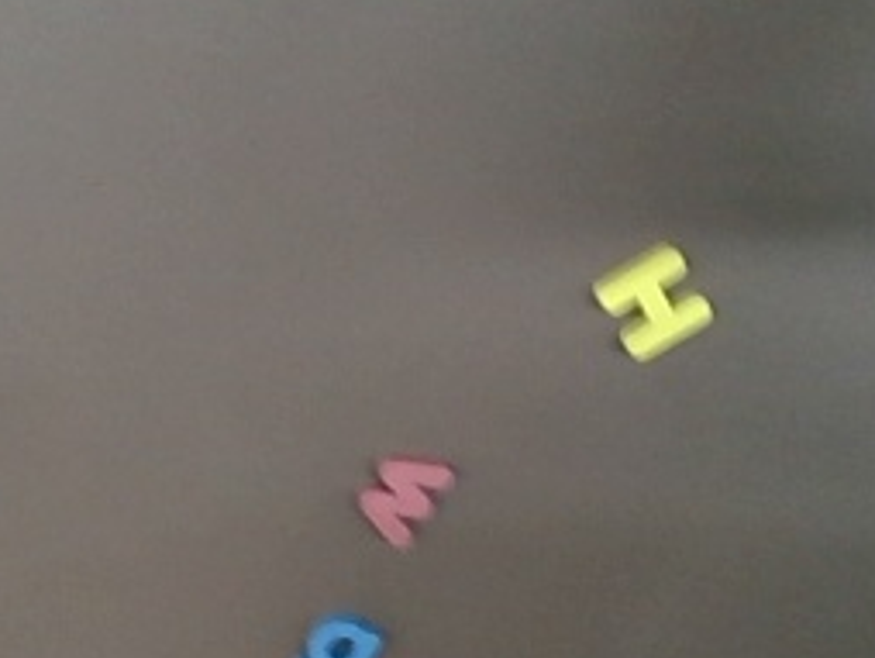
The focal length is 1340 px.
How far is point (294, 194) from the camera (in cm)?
46.0
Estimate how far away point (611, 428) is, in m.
0.491
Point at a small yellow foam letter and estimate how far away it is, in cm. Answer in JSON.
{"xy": [639, 284], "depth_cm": 46.6}
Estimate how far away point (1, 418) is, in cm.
48.3
